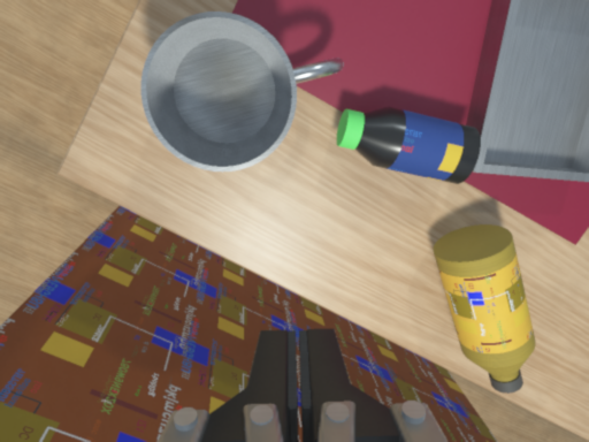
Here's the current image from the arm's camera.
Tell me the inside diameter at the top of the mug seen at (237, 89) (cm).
~9 centimetres.
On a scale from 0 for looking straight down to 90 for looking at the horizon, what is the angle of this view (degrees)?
~18 deg.
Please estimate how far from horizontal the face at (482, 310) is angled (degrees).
~29 deg.
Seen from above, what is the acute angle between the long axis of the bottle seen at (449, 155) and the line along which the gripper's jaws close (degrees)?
~15 deg.
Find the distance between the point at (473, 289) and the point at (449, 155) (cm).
~12 centimetres.
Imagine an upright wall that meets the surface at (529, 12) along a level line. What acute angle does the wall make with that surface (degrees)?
~90 deg.
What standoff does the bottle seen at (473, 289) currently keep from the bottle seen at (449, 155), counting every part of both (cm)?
~6 centimetres.
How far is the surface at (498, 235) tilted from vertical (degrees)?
~0 deg.
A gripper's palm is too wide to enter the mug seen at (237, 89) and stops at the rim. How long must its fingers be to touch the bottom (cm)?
~8 centimetres.
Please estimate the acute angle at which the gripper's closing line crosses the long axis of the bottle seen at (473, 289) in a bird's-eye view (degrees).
~71 deg.
